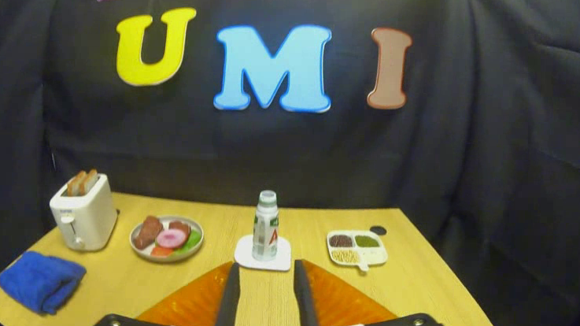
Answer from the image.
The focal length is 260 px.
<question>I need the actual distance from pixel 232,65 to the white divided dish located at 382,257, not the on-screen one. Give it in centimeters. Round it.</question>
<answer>71</answer>
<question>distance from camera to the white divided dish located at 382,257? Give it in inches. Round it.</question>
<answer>23</answer>
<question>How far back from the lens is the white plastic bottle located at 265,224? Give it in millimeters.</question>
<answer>527</answer>
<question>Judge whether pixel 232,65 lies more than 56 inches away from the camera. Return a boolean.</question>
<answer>false</answer>
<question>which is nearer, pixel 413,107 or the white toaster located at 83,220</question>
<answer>white toaster located at 83,220</answer>
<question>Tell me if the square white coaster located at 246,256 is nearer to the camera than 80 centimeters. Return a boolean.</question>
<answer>true</answer>
